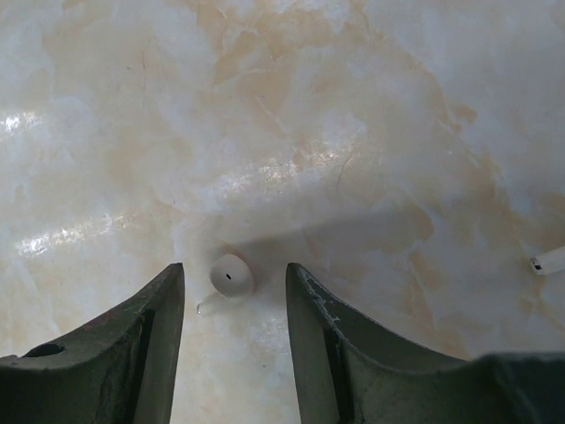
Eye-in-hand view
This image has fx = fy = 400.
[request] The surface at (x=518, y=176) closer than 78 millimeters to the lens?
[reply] no
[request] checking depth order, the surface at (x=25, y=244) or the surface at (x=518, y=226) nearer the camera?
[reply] the surface at (x=518, y=226)
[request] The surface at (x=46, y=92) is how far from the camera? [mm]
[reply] approx. 172 millimeters
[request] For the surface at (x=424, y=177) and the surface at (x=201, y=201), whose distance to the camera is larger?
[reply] the surface at (x=201, y=201)
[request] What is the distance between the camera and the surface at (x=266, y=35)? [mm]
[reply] approx. 141 millimeters
